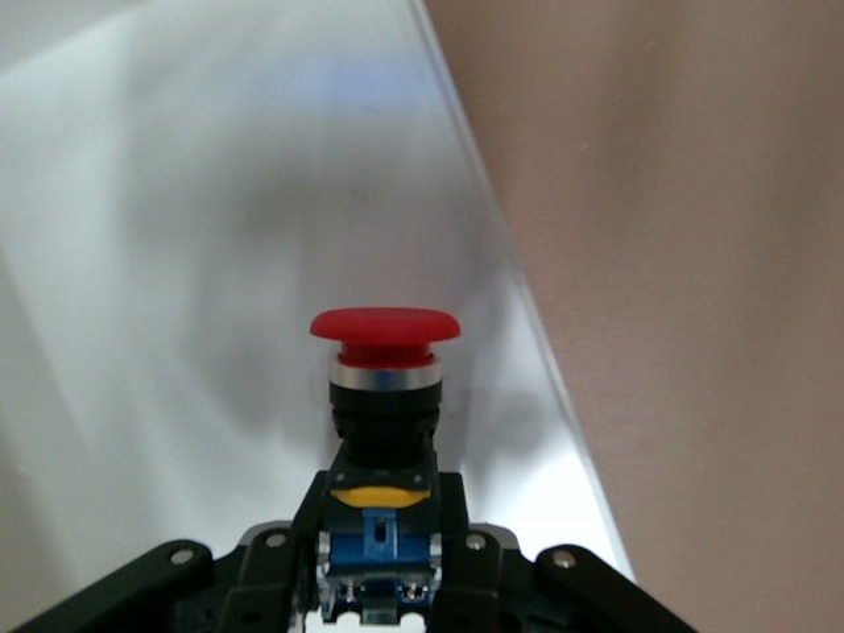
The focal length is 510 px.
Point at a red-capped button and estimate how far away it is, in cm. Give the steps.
Position in the image: (379, 336)
Endpoints: (326, 337), (451, 337)
Size in pixels = 451 - 326 = 125 px
Real size ≈ 3.5 cm
Depth = focal length · real size / size in pixels = 510 · 3.5 / 125 = 14.3 cm
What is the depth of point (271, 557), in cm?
11.2
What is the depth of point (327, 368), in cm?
17.2
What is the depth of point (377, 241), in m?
0.177
